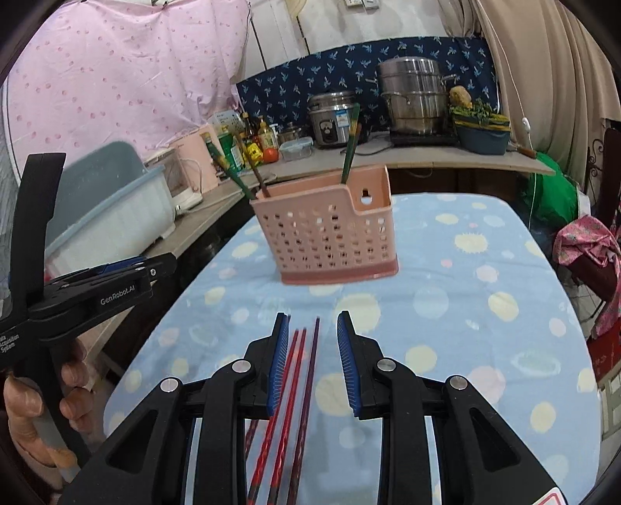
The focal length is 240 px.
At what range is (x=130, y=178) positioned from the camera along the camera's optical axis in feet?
1.829

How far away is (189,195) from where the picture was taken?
2.375ft

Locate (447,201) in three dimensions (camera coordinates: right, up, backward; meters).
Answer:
(0.307, 0.134, -0.472)

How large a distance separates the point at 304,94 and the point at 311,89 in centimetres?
5.1

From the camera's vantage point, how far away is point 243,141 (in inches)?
42.43

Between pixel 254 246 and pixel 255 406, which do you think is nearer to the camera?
pixel 255 406

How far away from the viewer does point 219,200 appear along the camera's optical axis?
659mm

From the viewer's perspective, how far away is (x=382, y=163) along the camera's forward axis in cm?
69.5

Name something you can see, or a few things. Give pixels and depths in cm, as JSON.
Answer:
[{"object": "table", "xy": [446, 319], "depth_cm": 25.0}]

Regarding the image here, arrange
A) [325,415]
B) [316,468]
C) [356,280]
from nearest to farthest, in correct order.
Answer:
1. [316,468]
2. [325,415]
3. [356,280]

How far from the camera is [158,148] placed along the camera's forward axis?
0.751 m

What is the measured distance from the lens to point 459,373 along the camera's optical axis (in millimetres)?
193

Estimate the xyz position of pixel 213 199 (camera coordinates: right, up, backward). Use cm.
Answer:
(-31.4, 19.7, -70.5)

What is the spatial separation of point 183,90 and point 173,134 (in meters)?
0.261

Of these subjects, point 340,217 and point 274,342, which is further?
point 340,217

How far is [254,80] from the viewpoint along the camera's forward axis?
3.554 ft

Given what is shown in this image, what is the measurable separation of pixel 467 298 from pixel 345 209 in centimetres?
19.6

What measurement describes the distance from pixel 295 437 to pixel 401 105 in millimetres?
990
